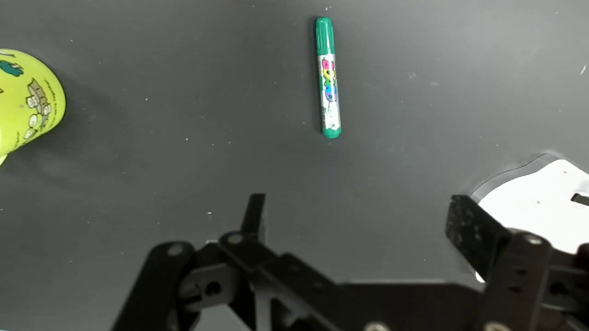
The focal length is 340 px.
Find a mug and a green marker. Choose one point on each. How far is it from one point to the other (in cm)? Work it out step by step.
Mug: pixel (29, 103), depth: about 28.8 cm
Green marker: pixel (329, 82), depth: about 33.7 cm
Offset across the image: about 26.2 cm
Depth offset = 33.7 - 28.8 = 4.9 cm
Straight-line distance = sqrt(offset across the image^2 + depth offset^2) = sqrt(26.2^2 + 4.9^2) = 26.7 cm
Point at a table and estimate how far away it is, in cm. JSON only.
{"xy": [206, 161], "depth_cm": 38.1}
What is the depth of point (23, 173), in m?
0.37
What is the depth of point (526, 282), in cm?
8.8
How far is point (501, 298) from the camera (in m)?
0.08
